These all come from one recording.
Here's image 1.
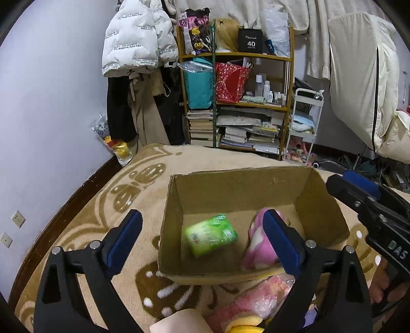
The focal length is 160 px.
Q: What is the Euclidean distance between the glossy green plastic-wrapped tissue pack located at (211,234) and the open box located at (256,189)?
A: Close to 105 mm.
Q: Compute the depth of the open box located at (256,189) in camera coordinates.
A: Estimated at 255 mm.
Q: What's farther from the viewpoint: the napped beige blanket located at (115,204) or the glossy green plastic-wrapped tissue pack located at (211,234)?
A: The napped beige blanket is the farther one.
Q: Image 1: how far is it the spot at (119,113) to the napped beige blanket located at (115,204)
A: That's roughly 719 mm.
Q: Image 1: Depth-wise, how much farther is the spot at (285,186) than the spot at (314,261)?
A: Around 203 mm, I think.
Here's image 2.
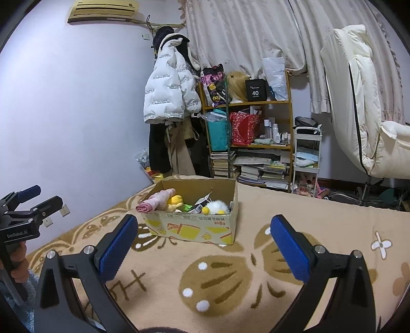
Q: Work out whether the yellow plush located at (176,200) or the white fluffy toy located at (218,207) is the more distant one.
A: That would be the yellow plush.
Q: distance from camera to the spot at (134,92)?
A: It's roughly 1280 mm from the lens.
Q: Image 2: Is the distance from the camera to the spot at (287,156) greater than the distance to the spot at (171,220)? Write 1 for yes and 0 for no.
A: 1
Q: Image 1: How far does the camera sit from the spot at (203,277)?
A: Estimated at 122 mm.
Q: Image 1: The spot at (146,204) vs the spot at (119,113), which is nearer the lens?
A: I'd say the spot at (146,204).
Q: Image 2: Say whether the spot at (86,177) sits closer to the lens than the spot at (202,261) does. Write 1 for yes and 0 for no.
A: 0
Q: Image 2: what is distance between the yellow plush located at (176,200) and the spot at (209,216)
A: 136 mm or so.
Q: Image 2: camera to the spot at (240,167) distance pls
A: Looks like 1305 mm.
